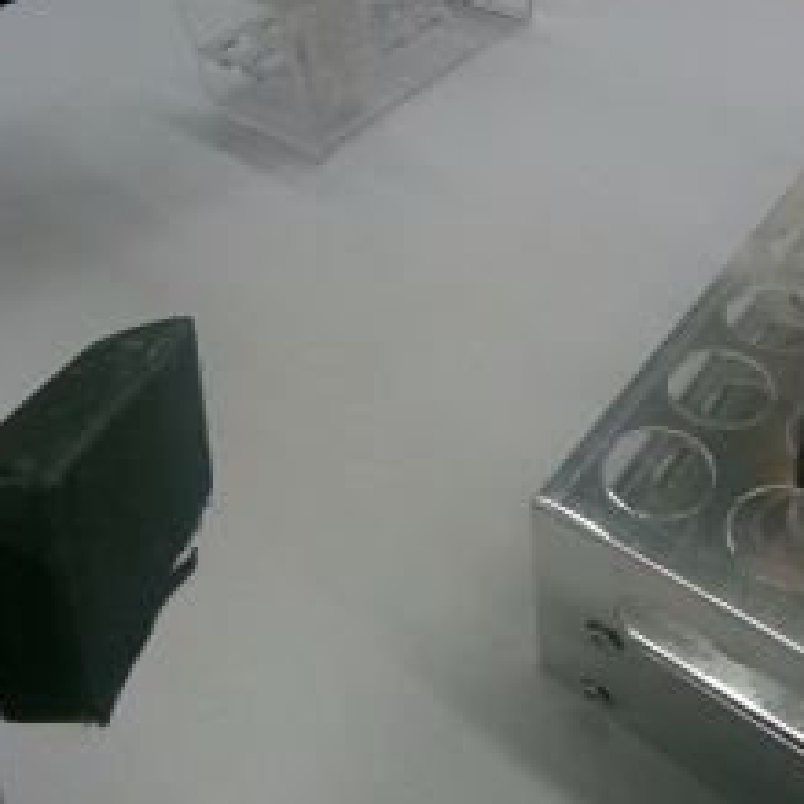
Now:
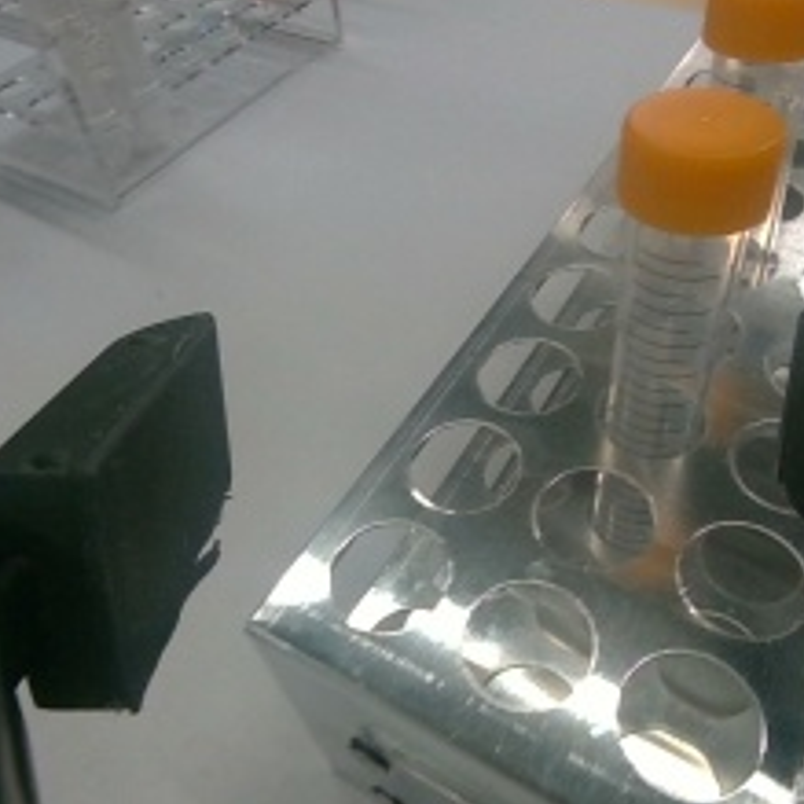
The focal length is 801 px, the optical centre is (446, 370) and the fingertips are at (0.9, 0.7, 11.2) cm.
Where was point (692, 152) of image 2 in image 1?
out of view
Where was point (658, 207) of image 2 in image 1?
out of view
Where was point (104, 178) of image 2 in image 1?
[315, 132]
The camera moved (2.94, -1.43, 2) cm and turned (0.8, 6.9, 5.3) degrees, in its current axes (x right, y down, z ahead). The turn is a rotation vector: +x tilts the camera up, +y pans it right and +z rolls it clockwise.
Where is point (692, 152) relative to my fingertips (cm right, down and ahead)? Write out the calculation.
Match in image 1: out of view, so can't triangulate
Depth: about 9.7 cm
Right of the camera = (x - centre x) * depth / focal length = (692 - 446) * 9.7 / 801 = 3.0 cm
Down from the camera = (y - centre y) * depth / focal length = (152 - 370) * 9.7 / 801 = -2.6 cm
From the fingertips = (right, down, depth) - fingertips = (3.0, -2.6, 9.7) - (0.9, 0.7, 11.2) = (2.1, -3.3, -1.5) cm
Between the fingers? no
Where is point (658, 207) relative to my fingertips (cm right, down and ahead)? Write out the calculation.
Match in image 1: out of view, so can't triangulate
Depth: about 10.2 cm
Right of the camera = (x - centre x) * depth / focal length = (658 - 446) * 10.2 / 801 = 2.7 cm
Down from the camera = (y - centre y) * depth / focal length = (207 - 370) * 10.2 / 801 = -2.1 cm
From the fingertips = (right, down, depth) - fingertips = (2.7, -2.1, 10.2) - (0.9, 0.7, 11.2) = (1.8, -2.8, -1.0) cm
Between the fingers? no
